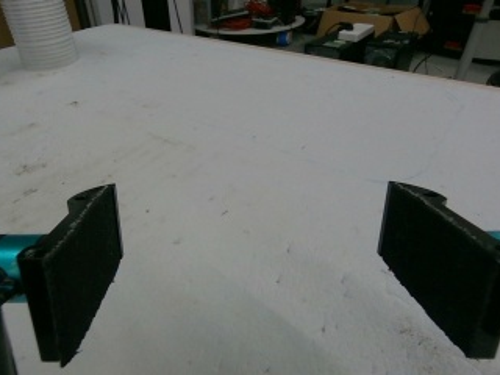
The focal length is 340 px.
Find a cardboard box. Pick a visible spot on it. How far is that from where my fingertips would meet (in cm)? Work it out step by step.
Where the fingertips would meet: at (240, 207), depth ≈ 11.2 cm
Cardboard box: at (389, 17), depth ≈ 200.6 cm
Ahead = object depth − fingertip depth = 200.6 − 11.2 = 189.4 cm
Right of the fingertips ≈ 103.9 cm
Down from the fingertips ≈ -101.4 cm
Straight-line distance = √(ahead² + right² + down²) = √(189.4² + 103.9² + (-101.4)²) = 238.6 cm
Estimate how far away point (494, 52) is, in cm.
135.3
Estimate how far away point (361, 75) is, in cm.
35.2
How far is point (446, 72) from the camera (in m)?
1.92
